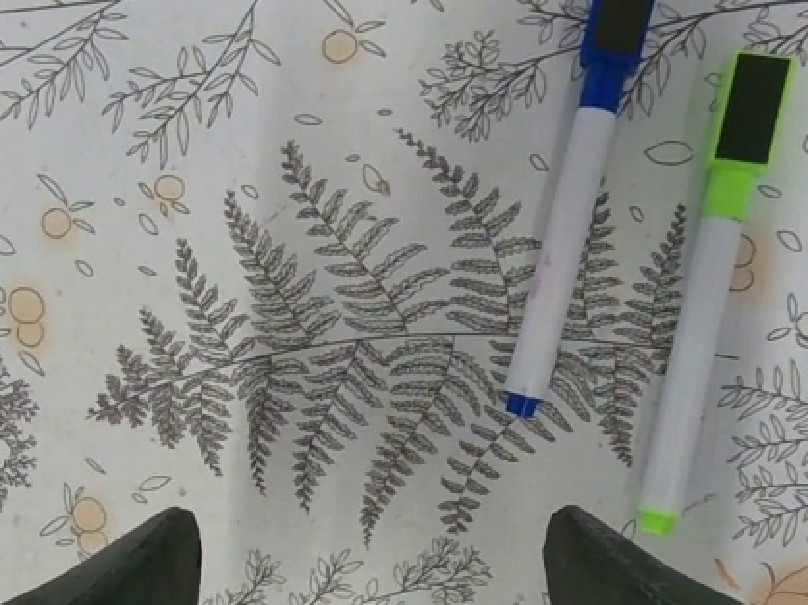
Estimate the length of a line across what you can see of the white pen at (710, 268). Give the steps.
Real span ≈ 10.6 cm
Endpoints: (644, 530), (764, 55)
Span in pixels = √((764 − 644)² + (530 − 55)²) = 490 px
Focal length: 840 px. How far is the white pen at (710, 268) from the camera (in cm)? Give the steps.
Depth = focal length × real span / span in pixels = 840 × 10.6 / 490 = 18.2 cm
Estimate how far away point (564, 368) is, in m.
0.200
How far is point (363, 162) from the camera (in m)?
0.205
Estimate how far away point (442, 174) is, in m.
0.201
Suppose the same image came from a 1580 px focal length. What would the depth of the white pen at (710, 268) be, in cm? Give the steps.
Depth = focal length × real span / span in pixels = 1580 × 10.6 / 490 = 34.2 cm
